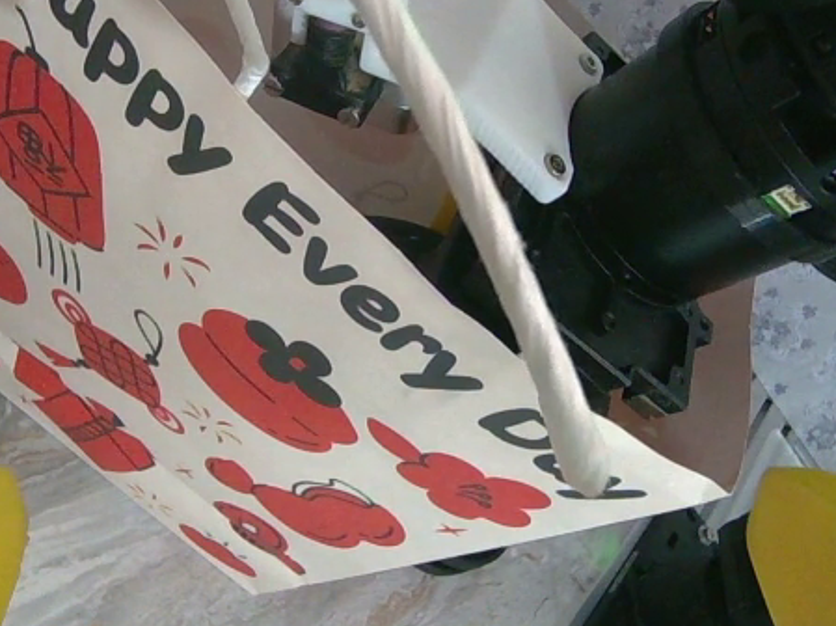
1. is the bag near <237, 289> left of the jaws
yes
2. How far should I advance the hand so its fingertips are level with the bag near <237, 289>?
Looks like 3.8 inches.
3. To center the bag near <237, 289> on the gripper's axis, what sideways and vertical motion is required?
You'd move 1.5 inches to the left and 0.9 inches down.
